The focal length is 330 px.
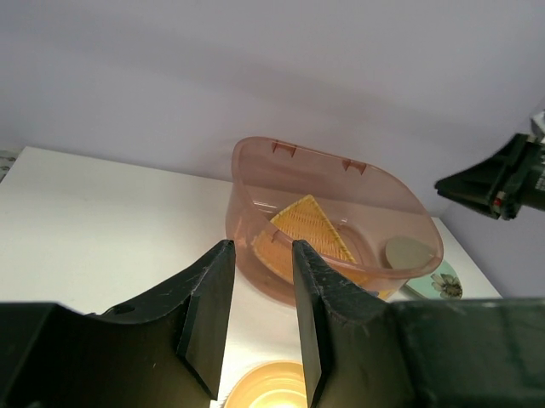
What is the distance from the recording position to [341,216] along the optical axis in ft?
2.70

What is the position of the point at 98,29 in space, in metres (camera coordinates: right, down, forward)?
(-0.290, -0.295, 0.541)

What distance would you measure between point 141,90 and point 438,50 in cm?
60.3

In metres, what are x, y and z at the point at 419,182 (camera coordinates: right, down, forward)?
(0.403, -0.075, 0.927)

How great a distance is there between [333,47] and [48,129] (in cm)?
56.8

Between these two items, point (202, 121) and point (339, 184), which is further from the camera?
point (339, 184)

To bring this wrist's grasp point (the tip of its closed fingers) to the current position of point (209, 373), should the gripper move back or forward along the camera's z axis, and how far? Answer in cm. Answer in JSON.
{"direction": "back", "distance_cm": 5.2}

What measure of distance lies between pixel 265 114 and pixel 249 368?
48.5 cm

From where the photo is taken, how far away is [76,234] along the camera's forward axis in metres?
0.53

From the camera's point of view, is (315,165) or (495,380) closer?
(495,380)

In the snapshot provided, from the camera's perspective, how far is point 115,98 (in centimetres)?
61.7

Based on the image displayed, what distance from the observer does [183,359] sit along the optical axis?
0.07 metres

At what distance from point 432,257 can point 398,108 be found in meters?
0.36

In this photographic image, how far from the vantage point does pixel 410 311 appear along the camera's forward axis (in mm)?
34

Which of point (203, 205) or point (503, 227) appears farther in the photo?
point (503, 227)

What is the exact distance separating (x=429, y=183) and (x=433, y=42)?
0.40 m

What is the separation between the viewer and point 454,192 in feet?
1.51

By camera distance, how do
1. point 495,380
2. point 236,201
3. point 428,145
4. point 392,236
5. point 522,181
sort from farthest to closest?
point 428,145 → point 392,236 → point 236,201 → point 522,181 → point 495,380

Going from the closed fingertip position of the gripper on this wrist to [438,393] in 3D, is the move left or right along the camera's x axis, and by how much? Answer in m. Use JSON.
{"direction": "right", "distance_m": 0.020}

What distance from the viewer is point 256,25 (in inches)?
23.07

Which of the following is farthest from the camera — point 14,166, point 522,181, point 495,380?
point 14,166

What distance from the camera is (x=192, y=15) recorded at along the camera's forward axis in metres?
0.56

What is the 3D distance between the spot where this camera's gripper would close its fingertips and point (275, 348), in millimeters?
404

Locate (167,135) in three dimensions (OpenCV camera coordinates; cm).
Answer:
(-22.2, -15.2, 68.5)

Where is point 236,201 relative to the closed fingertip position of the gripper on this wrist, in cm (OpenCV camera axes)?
(-5.5, -2.7, 37.4)

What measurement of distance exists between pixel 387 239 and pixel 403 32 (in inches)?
16.75

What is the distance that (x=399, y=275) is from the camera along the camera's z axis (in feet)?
1.62
